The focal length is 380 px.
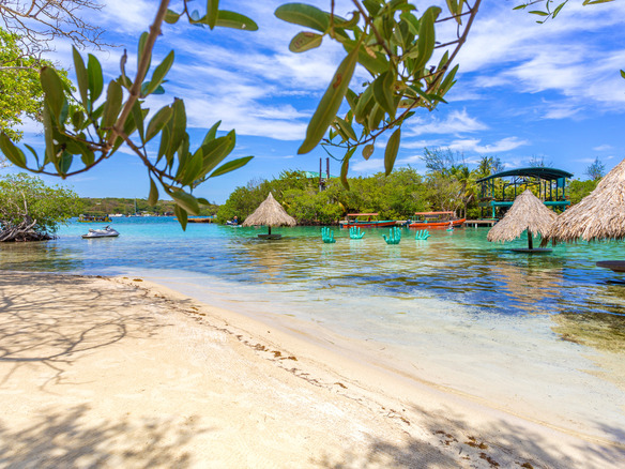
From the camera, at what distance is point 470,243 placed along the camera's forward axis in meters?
19.8

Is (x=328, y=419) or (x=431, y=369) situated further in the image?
(x=431, y=369)

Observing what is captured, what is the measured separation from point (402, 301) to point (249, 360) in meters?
4.18

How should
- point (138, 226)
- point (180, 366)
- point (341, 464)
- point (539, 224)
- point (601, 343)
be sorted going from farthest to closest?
point (138, 226) → point (539, 224) → point (601, 343) → point (180, 366) → point (341, 464)

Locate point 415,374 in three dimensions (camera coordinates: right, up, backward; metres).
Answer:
(1.11, -1.50, -4.11)

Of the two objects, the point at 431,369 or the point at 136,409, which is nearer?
the point at 136,409

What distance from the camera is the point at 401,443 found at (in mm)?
2568

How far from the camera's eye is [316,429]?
8.66ft

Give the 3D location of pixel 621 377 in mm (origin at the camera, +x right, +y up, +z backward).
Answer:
(3209, -1484, -3957)

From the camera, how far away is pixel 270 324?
233 inches

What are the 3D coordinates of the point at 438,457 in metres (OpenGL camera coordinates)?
(0.81, -1.43, -2.45)

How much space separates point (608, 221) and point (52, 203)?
94.6 feet

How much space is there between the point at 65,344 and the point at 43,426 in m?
1.80

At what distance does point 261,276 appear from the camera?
10731 millimetres

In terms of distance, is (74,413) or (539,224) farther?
(539,224)

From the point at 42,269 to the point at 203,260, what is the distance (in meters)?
5.15

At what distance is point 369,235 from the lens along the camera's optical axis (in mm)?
28705

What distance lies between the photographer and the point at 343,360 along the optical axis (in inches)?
173

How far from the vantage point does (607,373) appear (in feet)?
13.4

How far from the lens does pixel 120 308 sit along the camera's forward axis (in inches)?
238

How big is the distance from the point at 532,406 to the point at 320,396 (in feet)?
6.28

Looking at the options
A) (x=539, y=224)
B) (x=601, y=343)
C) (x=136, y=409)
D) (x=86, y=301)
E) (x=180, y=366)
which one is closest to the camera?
(x=136, y=409)

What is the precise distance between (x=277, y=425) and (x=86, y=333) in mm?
3012
